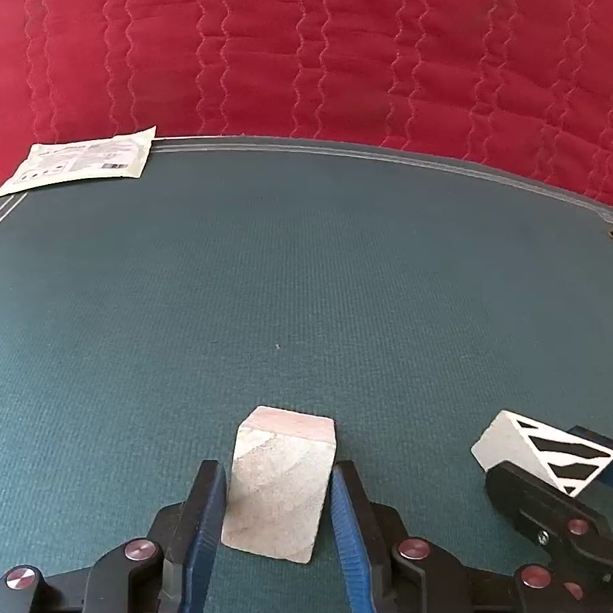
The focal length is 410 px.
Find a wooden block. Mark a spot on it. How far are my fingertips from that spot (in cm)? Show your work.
Where the fingertips would meet: at (281, 472), depth ≈ 13.1 cm
Wooden block: at (284, 451), depth ≈ 11.1 cm
Ahead = object depth - fingertip depth = 11.1 - 13.1 = -2.0 cm
Right of the fingertips ≈ 0.1 cm
Down from the fingertips ≈ -1.1 cm
Total distance = √(ahead² + right² + down²) = √((-2.0)² + 0.1² + (-1.1)²) = 2.3 cm
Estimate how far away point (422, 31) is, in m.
0.298
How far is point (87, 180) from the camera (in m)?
0.294
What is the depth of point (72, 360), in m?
0.168
